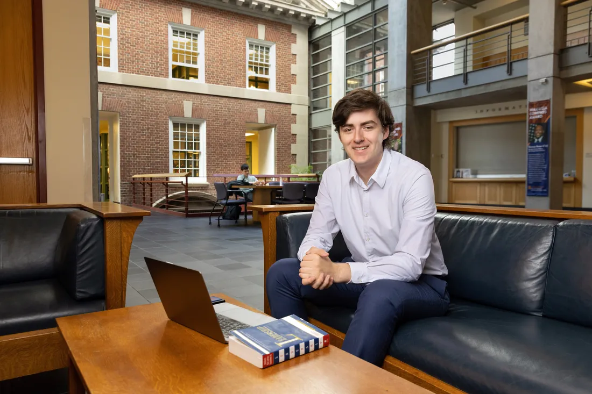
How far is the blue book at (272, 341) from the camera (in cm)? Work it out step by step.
Opposite edges: (231, 353), (321, 329)
Actual size ≈ 23.5 cm
Apparent size = √((321 - 231)² + (353 - 329)²) = 93 px
Focal length ≈ 430 px
Depth = focal length × actual size / apparent size = 430 × 23.5 / 93 = 108.7 cm
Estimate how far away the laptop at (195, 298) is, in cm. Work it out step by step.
Opposite edges: (144, 257), (254, 325)
Actual size ≈ 37.9 cm
Apparent size = √((254 - 144)² + (325 - 257)²) = 129 px
Depth = focal length × actual size / apparent size = 430 × 37.9 / 129 = 126.3 cm
